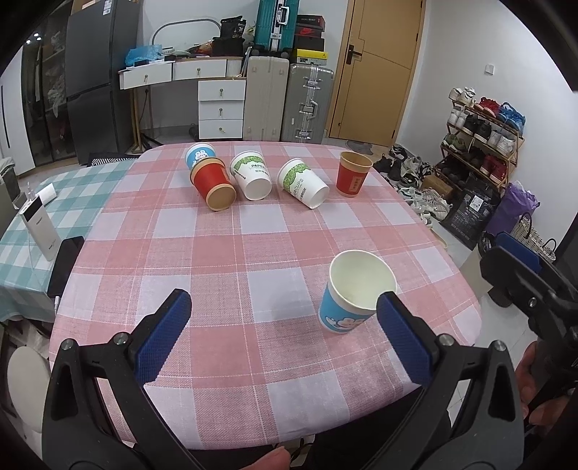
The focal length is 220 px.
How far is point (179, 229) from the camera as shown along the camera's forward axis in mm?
335

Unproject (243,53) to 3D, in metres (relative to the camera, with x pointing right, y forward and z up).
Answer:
(-0.294, 1.250, 1.284)

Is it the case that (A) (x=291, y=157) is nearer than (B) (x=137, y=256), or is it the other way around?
(B) (x=137, y=256)

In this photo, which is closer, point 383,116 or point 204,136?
point 204,136

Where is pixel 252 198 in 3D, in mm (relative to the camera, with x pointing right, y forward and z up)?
(-58, 411, 55)

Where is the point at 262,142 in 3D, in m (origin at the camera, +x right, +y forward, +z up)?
(-0.067, 0.657, 0.265)

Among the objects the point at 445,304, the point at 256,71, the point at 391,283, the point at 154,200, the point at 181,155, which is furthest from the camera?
the point at 256,71

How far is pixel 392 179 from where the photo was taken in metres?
1.631

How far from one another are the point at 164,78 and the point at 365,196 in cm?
156.3

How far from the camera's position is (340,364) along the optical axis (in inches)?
8.24

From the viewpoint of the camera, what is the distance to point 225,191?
0.362 metres

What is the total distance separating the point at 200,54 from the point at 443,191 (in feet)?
7.064

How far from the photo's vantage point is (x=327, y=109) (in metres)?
1.555

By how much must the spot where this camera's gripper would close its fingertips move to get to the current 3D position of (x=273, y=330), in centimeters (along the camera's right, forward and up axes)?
(-1.1, 10.5, -8.3)

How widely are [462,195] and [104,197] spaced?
6.408ft

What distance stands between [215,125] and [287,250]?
1.542 m

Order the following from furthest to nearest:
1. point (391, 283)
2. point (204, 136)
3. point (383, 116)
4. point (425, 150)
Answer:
point (383, 116), point (425, 150), point (204, 136), point (391, 283)

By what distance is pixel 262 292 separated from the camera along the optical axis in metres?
0.273

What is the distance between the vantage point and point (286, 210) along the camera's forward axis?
406mm

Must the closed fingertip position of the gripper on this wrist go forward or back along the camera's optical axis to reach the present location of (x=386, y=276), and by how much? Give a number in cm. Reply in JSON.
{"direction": "forward", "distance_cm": 8.4}

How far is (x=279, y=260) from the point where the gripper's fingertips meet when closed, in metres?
0.186

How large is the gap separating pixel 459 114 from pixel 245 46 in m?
1.765

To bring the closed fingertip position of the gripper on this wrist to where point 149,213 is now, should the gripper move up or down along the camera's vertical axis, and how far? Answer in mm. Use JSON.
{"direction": "up", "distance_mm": 60}

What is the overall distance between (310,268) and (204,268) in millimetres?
150

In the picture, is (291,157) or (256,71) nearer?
(291,157)

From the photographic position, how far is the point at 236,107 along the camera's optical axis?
4.785ft

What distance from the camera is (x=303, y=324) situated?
0.805 ft
